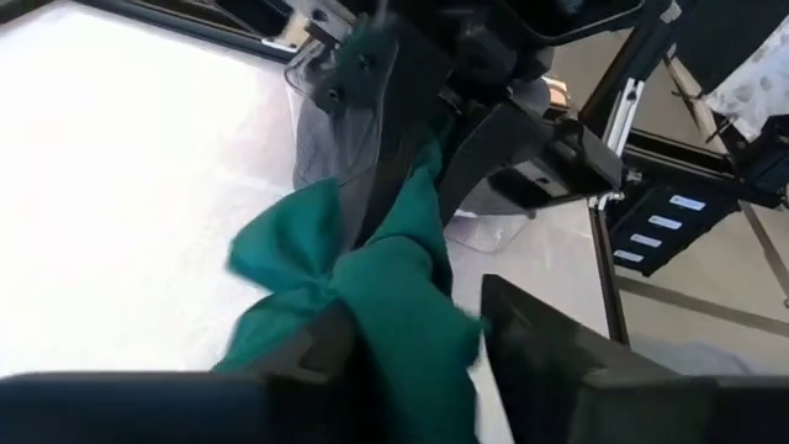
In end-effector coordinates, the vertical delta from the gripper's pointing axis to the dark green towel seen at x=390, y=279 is one centimetre up.
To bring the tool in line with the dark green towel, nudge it left.
